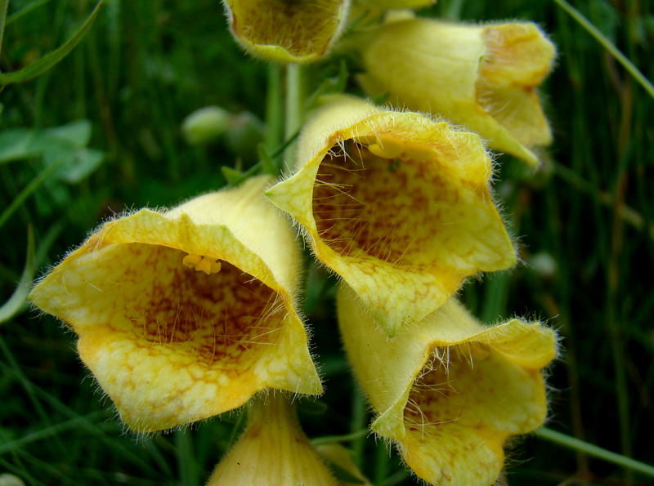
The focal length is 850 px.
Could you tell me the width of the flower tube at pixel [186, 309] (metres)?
roughly 0.030 m

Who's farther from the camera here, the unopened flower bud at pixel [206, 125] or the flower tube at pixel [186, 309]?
The unopened flower bud is the more distant one.

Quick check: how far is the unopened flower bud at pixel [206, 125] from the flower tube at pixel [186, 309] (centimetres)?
approx 5.4 cm

